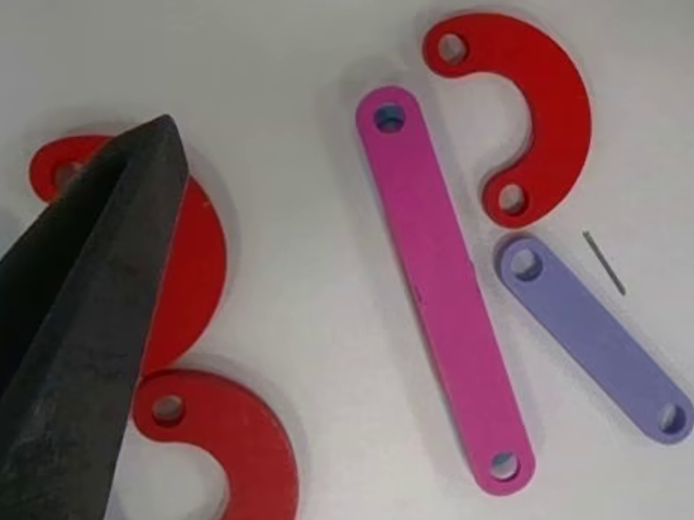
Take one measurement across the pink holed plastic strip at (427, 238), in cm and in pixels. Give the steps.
Real size ≈ 13.1 cm
Edge pixels: (378, 89), (511, 491)
Size in the image = √((511 - 378)² + (491 - 89)²) = 423 px
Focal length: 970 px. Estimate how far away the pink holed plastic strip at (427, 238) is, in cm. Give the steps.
Depth = focal length · real size / size in the image = 970 · 13.1 / 423 = 30.0 cm
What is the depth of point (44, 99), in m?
0.277
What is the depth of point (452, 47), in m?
0.306
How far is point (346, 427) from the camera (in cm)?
29.8
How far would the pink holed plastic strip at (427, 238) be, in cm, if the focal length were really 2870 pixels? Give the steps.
Depth = focal length · real size / size in the image = 2870 · 13.1 / 423 = 88.9 cm
